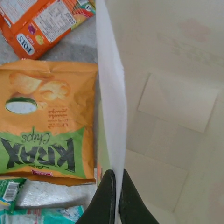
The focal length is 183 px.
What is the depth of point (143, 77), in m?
0.267
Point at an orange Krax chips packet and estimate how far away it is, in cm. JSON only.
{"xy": [43, 121], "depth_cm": 24.9}
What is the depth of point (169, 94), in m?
0.276
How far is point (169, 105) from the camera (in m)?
0.277
